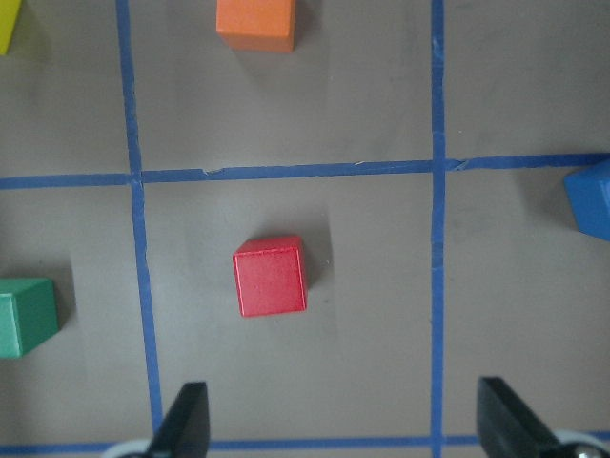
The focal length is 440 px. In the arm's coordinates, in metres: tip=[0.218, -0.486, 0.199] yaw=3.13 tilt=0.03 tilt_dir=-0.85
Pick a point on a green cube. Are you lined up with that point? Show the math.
Green cube: at (29, 312)
Going straight down, the gripper lands at: (328, 276)
Offset right in the image ~ -0.232 m
Offset up in the image ~ -0.017 m
Image right, in the arm's axes = (cos(yaw), sin(yaw)) = (cos(3.13), sin(3.13)) = (-1.000, 0.012)
Image up, in the arm's axes = (-sin(yaw), cos(yaw)) = (-0.012, -1.000)
Move = offset right * image right + offset up * image up = -0.232 * (-1.000, 0.012) + (-0.017) * (-0.012, -1.000) = (0.232, 0.014) m
New position = tip + move = (0.218, -0.486) + (0.232, 0.014) = (0.450, -0.472) m
Distance to move = sqrt(0.232**2 + 0.014**2) = 0.232 m
Lined up (within 0.02 m)? 0.232 >= 0.02, so no
